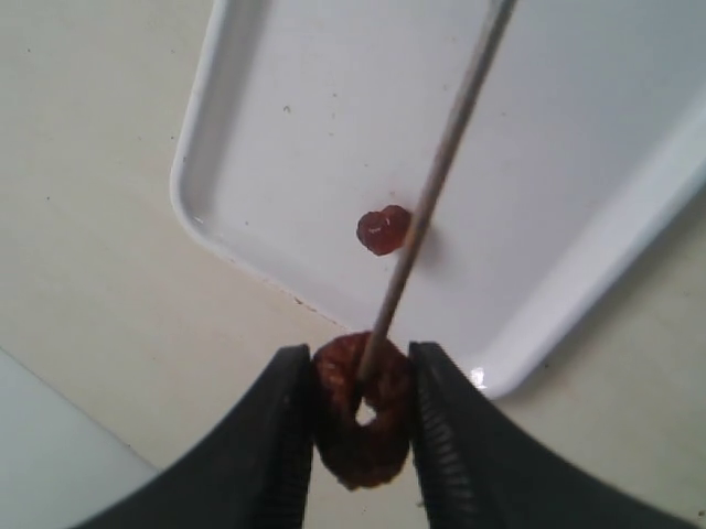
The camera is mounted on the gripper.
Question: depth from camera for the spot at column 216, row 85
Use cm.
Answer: Somewhere near 24.3 cm.

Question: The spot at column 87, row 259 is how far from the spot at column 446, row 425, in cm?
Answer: Approximately 30.0 cm.

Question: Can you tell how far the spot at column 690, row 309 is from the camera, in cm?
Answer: Around 21.6 cm.

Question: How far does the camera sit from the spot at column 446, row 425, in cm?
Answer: About 8.3 cm.

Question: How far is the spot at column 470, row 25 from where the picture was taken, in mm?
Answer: Close to 200 mm.

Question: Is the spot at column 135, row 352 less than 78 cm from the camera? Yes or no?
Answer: Yes

